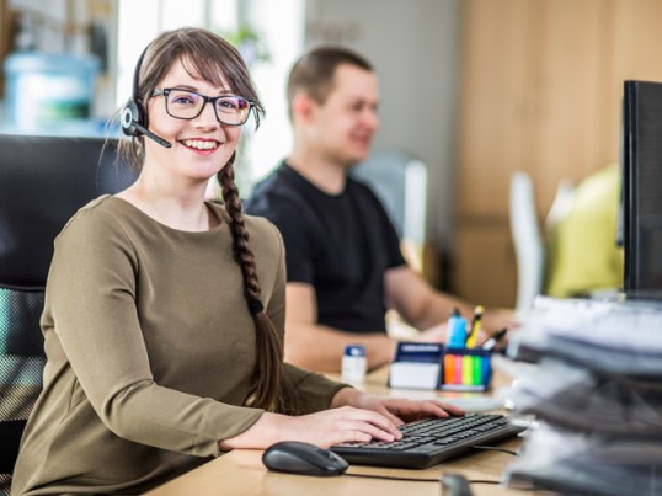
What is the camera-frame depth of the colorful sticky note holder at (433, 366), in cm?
249.1
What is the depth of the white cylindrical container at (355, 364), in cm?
253.7
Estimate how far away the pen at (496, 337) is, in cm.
255.2
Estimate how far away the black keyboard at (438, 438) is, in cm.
188.2
